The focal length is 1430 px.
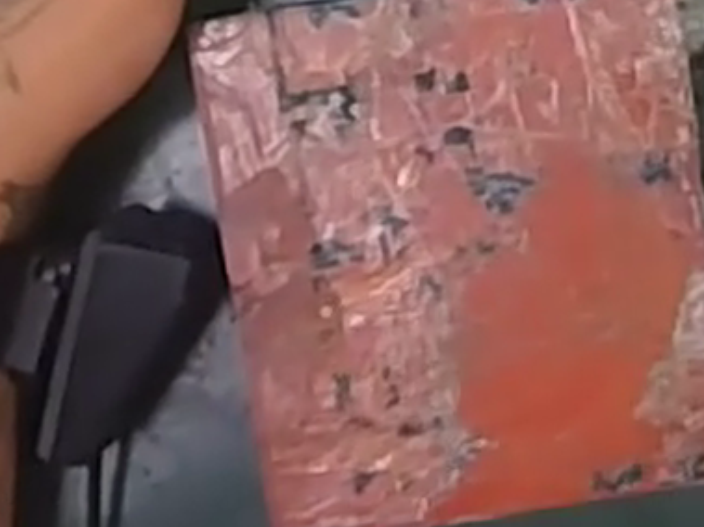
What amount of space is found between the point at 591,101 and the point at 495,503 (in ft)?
0.369

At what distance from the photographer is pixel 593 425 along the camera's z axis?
385 millimetres

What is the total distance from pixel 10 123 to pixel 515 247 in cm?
13.0

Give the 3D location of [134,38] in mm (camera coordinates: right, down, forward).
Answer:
(-53, -56, 371)

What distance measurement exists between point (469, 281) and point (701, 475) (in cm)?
8.3

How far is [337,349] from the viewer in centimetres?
39.2

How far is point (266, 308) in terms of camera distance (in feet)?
1.286

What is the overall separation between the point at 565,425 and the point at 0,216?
156mm

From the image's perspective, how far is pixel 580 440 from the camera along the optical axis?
38.7 cm

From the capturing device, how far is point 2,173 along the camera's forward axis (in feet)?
1.240

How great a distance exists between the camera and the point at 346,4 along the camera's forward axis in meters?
0.380

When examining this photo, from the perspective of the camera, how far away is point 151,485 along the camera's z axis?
44.2cm

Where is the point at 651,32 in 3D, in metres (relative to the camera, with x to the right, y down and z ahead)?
(0.078, -0.061, 0.368)

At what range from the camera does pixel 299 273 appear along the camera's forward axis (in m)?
0.390

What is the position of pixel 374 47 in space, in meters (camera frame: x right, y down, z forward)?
(0.006, -0.057, 0.380)

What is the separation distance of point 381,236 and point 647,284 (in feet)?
0.237

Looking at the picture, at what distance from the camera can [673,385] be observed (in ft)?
1.246

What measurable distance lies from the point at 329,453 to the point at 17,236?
99mm
